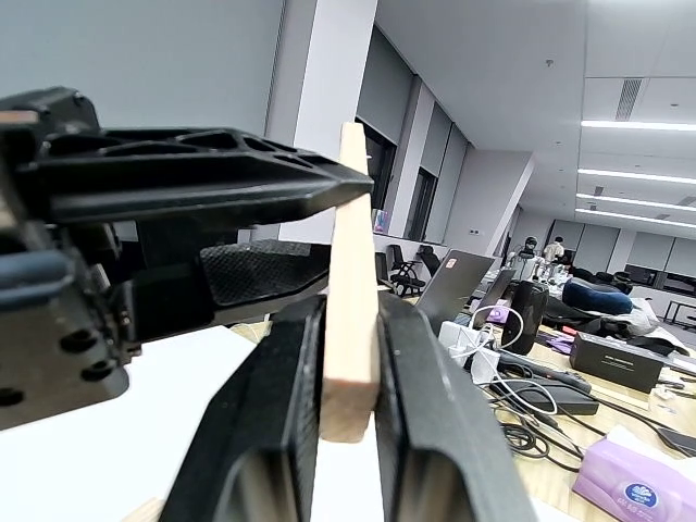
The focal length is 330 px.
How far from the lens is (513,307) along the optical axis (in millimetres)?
1008

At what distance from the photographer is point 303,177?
8.2 centimetres

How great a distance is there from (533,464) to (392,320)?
20.22 inches

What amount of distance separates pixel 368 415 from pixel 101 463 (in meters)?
0.357

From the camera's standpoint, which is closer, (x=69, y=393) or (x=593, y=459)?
(x=69, y=393)

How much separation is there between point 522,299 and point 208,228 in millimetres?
1071

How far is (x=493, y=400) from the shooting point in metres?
0.565

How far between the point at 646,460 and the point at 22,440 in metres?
0.675

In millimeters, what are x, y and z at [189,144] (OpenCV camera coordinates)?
(-38, -33, 80)

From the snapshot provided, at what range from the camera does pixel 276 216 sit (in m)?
0.078

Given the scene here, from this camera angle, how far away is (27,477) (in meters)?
0.271

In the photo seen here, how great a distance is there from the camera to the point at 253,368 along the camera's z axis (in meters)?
0.065

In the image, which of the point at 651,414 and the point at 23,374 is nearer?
the point at 23,374

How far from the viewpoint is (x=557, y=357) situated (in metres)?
1.029

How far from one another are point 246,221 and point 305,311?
0.025 metres

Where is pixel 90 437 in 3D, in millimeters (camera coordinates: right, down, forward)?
(-259, 159, 331)

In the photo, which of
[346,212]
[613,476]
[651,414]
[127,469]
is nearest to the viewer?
[346,212]

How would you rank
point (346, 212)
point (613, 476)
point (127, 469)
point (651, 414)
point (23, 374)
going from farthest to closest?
point (651, 414), point (613, 476), point (127, 469), point (346, 212), point (23, 374)

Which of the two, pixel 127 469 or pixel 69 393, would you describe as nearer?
pixel 69 393

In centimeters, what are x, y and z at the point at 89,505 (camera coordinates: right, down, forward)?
(-20.9, 18.2, 26.3)

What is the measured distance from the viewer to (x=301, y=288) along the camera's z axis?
0.350ft

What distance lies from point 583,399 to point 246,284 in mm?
786

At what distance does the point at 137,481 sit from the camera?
29.6 centimetres
